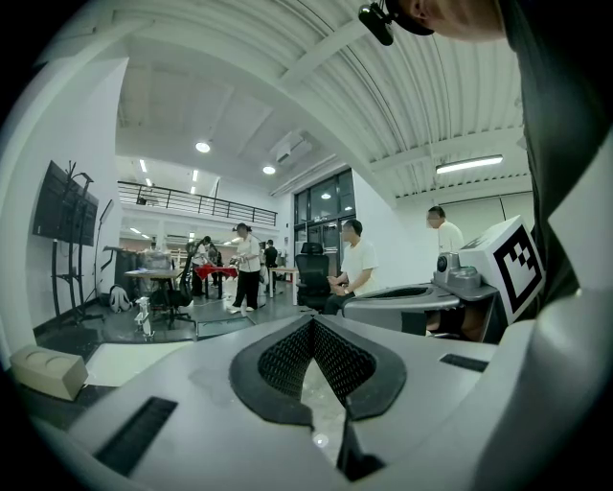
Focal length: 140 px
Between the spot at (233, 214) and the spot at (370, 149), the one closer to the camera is the spot at (370, 149).
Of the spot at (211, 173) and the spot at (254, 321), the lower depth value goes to the spot at (254, 321).
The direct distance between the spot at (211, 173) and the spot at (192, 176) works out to 1.76 m.
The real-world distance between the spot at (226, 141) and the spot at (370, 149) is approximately 5.51 m.
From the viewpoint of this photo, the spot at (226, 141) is 4.44 m away.
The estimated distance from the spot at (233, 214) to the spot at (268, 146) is 3.27 m.
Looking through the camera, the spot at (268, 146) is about 5.00 m away.
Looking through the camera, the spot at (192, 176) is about 5.69 m away.
